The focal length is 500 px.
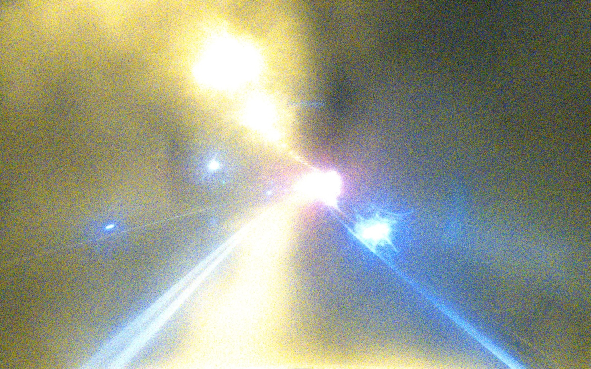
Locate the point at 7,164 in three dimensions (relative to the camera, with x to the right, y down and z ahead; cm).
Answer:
(-692, -38, 1174)

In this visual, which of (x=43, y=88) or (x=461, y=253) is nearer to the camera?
(x=461, y=253)

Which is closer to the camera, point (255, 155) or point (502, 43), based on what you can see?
point (502, 43)

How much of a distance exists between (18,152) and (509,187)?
36.7 feet

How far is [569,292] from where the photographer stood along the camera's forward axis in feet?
20.5

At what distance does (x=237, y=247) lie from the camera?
11511 millimetres

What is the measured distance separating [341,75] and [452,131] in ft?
20.1

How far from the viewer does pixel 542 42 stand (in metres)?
7.15

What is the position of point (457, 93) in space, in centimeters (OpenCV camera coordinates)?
(349, -186, 1105)

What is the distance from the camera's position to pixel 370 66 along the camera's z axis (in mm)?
15598

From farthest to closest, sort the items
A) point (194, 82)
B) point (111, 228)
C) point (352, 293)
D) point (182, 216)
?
1. point (182, 216)
2. point (194, 82)
3. point (111, 228)
4. point (352, 293)

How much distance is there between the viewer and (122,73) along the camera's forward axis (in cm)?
1563

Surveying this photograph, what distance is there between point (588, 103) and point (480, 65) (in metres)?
3.23

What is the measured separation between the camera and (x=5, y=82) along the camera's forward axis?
1133 cm

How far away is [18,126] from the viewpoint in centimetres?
1205

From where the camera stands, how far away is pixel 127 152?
1979cm

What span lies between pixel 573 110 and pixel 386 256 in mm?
5063

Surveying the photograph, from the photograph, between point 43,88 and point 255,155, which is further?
point 255,155

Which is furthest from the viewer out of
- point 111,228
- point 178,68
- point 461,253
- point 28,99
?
point 178,68

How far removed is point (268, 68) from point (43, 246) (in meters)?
8.64

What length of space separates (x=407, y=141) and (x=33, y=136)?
10.8m

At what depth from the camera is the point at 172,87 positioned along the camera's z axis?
1803cm

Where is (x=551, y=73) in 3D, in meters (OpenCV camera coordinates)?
(3.56, -1.46, 7.04)
